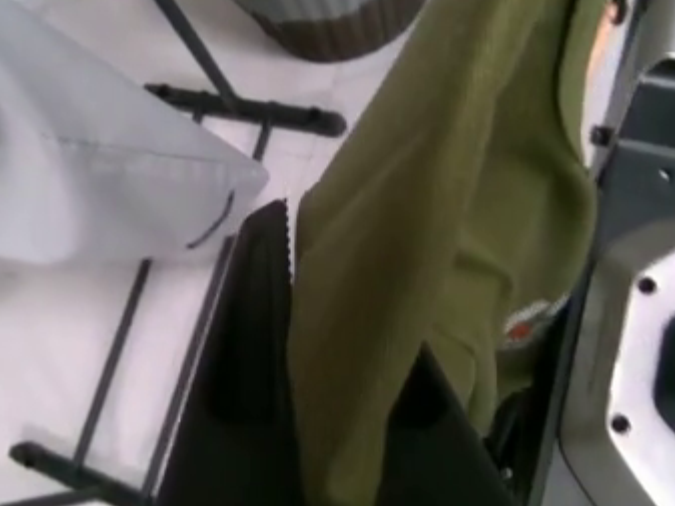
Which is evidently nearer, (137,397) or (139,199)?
(139,199)

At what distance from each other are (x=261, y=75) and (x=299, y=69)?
0.074 m

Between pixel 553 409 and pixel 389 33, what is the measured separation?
96.0 cm

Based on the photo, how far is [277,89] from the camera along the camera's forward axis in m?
1.209

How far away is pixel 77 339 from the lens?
1153 millimetres

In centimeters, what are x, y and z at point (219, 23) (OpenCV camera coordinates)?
(-23.6, -46.0, 126.1)

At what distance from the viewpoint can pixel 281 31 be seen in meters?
1.097

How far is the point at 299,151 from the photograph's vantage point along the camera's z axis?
117.1cm

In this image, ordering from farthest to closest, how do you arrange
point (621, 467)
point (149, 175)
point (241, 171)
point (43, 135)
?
point (241, 171)
point (149, 175)
point (43, 135)
point (621, 467)

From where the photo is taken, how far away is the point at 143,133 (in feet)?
1.874

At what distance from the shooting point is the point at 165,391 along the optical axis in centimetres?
109.9

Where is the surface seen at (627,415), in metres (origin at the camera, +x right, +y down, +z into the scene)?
(0.119, 0.067, 0.289)

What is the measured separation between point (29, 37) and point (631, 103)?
1.202 ft

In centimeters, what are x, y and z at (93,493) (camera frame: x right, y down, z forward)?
(-39.8, 39.4, 101.4)

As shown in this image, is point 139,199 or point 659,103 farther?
point 139,199

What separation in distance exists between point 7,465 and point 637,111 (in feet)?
3.887

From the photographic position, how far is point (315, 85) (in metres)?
1.198

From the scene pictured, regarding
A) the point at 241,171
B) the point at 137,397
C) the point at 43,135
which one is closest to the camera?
the point at 43,135

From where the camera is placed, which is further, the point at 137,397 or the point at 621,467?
the point at 137,397

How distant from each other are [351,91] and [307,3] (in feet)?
0.748

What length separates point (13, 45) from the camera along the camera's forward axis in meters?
0.405

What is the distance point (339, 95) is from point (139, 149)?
0.664 m

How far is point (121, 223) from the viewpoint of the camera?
659 millimetres
